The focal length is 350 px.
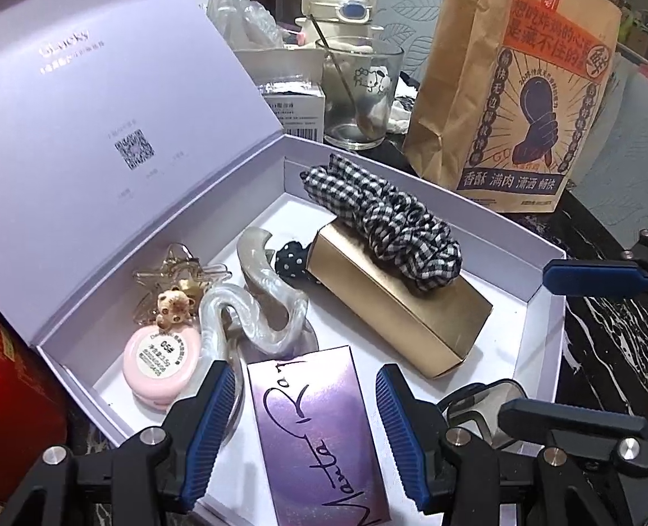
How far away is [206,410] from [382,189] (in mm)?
134

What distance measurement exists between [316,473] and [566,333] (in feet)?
0.698

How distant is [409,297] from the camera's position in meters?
0.168

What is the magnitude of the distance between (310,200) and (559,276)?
19.4 centimetres

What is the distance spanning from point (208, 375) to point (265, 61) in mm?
273

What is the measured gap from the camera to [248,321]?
0.163m

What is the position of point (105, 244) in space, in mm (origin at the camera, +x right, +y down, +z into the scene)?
(-111, -11, 151)

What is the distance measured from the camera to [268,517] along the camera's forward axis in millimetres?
130

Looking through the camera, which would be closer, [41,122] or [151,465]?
[151,465]

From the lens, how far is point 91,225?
146 mm

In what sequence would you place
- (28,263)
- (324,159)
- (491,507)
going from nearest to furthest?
1. (491,507)
2. (28,263)
3. (324,159)

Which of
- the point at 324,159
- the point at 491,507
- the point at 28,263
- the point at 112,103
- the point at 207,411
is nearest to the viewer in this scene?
the point at 491,507

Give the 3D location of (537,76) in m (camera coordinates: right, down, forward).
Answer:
(0.164, -0.142, 0.197)

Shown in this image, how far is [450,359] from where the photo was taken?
0.535ft

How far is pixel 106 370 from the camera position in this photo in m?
0.164

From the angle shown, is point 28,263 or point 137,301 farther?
point 137,301

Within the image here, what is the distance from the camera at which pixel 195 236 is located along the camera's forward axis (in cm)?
20.4

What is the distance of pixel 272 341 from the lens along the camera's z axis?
6.20 inches

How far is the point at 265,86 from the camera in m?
0.279

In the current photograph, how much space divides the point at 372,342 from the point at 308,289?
0.054 m

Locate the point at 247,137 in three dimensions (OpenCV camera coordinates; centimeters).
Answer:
(-5.2, -8.7, 22.3)

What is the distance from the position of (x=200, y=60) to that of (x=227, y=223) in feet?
0.389

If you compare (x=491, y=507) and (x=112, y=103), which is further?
(x=112, y=103)
